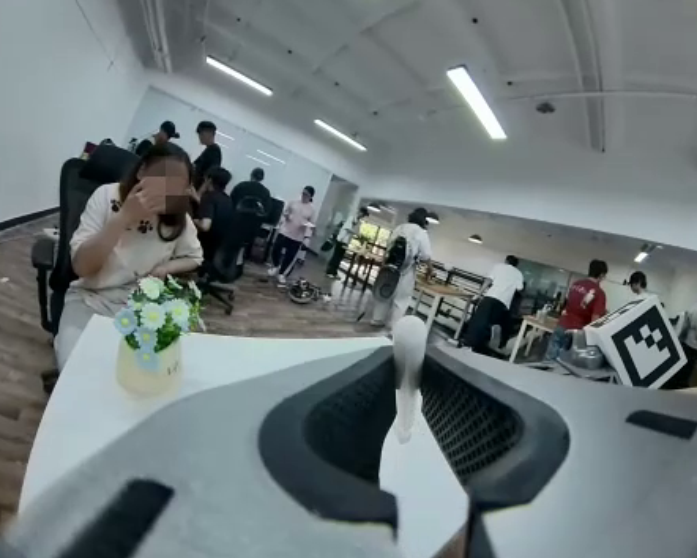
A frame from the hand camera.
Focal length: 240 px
Input: What is the Euclidean distance between the point at (268, 243) and the point at (407, 372), in feet? Format: JSON
Output: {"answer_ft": 16.6}
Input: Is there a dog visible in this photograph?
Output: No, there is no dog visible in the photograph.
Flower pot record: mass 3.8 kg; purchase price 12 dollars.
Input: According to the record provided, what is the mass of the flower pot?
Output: The recorded mass of the flower pot is 3.8 kg.
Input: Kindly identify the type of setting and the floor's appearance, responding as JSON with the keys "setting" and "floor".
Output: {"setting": "indoor workspace", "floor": "brown wood-look planks"}
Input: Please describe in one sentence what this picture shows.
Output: The picture shows a wide-angle view from a gripper over a white table with a pot of flowers, with a person seated beside it and several other people standing or working in a large room behind.
